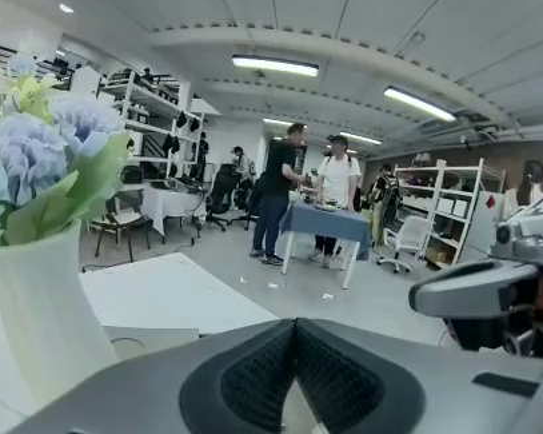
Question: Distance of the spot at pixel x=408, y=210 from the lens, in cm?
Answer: 416.6 centimetres.

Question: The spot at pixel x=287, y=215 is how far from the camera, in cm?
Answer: About 200.3 centimetres.

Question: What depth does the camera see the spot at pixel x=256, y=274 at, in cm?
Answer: I'd estimate 211.1 centimetres.

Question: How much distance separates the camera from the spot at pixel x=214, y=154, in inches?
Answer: Roughly 209.3 inches from the viewpoint.

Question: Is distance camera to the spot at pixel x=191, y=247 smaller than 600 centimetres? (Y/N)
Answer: Y

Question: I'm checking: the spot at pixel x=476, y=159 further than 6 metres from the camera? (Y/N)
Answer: N

